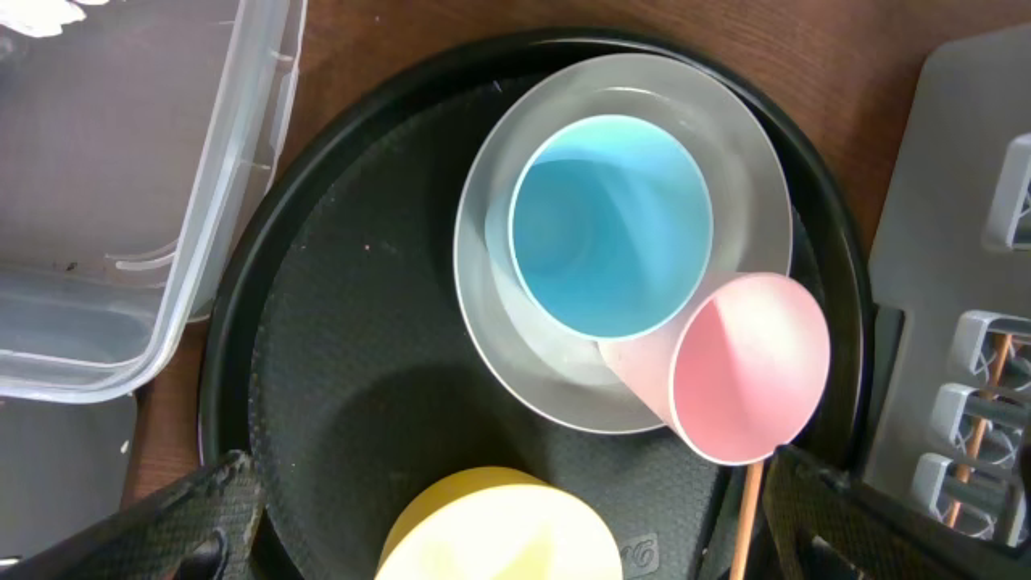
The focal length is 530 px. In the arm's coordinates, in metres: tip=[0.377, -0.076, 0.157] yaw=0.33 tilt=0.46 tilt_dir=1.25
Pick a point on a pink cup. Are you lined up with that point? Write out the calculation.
Pink cup: pixel (725, 371)
Spot straight below the gripper: (415, 330)
Gap right in the image ≈ 0.113 m
Gap up in the image ≈ -0.007 m
Image right, in the arm's axes = (cos(yaw), sin(yaw)) = (cos(0.33), sin(0.33)) = (0.946, 0.324)
Image up, in the arm's axes = (-sin(yaw), cos(yaw)) = (-0.324, 0.946)
Move = gap right × image right + gap up × image up = 0.113 × (0.946, 0.324) + (-0.007) × (-0.324, 0.946) = (0.109, 0.030) m
New position = tip + move = (0.377, -0.076) + (0.109, 0.030) = (0.486, -0.046) m
Length of the move = √(0.109² + 0.030²) = 0.113 m
Lined up (within 0.02 m)? 0.113 ≥ 0.02, so no
